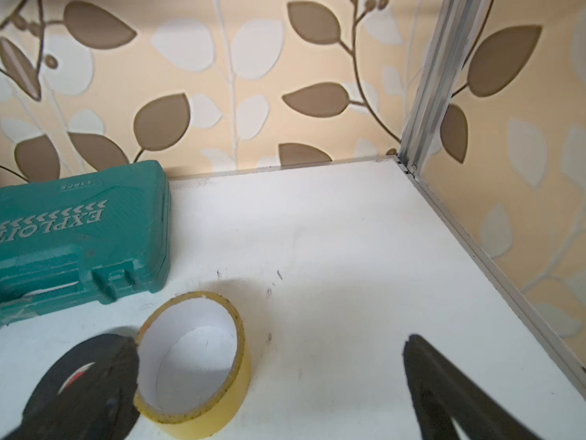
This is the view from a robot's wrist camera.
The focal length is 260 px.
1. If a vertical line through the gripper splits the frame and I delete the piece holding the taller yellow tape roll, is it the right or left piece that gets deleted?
Left
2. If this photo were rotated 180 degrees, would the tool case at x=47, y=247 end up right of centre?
Yes
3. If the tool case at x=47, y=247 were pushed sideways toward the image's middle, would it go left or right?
Right
